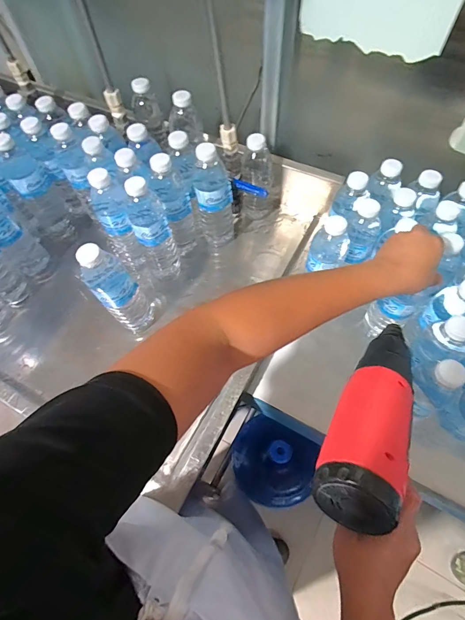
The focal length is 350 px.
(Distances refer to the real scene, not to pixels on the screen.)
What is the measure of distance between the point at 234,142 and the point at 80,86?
0.653 m

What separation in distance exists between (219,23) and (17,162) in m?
0.562

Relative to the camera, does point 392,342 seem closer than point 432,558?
Yes

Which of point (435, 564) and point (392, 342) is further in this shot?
point (435, 564)

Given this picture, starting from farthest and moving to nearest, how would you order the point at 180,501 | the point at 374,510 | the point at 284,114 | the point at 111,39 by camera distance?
the point at 111,39 > the point at 284,114 > the point at 180,501 > the point at 374,510

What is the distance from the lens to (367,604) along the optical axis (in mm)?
316

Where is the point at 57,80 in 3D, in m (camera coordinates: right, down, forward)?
(-0.485, -0.636, 0.960)

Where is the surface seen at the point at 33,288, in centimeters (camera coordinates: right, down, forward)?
(-39.7, -4.2, 69.1)

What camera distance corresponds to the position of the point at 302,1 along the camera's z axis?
19.69 inches

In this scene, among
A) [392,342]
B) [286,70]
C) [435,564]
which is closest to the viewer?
[392,342]

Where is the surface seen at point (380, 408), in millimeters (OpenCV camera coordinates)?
(143, 95, 333)

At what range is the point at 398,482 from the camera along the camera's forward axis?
29.4 centimetres

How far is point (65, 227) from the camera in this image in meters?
0.760

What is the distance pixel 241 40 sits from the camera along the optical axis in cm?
86.1

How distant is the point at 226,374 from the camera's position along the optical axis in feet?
1.034

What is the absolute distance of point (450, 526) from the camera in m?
1.183

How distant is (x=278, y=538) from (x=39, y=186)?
1.263 m

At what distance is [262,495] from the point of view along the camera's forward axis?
3.179 ft

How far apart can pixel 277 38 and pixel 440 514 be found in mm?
1462

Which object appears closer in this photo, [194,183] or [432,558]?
[194,183]

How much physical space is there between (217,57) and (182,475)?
58.6 centimetres

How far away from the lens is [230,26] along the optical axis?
0.827 m

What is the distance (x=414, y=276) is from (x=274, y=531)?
3.742ft
